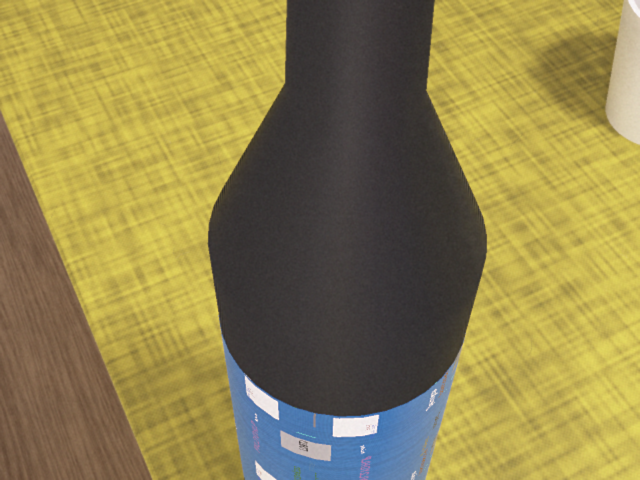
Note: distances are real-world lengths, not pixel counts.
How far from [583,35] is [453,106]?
0.371ft

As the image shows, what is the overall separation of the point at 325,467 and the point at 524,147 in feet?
0.961

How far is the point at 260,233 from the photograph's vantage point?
0.688ft

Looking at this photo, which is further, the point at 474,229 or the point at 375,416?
the point at 375,416

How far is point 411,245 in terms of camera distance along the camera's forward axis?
8.05 inches

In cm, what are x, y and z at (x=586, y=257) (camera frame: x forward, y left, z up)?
(46.4, -14.1, -0.9)

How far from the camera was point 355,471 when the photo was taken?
0.276 m

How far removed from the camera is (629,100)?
19.43 inches

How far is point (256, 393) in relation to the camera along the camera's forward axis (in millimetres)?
254

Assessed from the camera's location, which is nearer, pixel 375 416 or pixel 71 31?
pixel 375 416

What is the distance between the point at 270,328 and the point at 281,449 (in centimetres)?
7.1

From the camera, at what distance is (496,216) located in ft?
1.575

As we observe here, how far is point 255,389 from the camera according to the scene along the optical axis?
0.253m

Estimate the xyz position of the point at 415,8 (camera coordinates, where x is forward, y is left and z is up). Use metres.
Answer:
(0.165, -0.018, 0.044)

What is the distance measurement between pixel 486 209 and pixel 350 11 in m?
0.333

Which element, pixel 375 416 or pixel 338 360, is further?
pixel 375 416

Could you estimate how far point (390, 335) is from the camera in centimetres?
21.5

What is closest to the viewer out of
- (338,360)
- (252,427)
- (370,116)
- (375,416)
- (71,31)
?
(370,116)

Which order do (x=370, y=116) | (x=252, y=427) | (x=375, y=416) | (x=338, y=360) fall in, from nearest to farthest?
(x=370, y=116) → (x=338, y=360) → (x=375, y=416) → (x=252, y=427)

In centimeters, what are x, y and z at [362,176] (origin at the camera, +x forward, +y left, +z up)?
(19.2, -0.9, 1.4)

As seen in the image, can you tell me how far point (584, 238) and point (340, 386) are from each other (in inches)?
11.04

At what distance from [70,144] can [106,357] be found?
0.147 meters

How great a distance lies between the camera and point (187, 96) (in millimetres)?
534
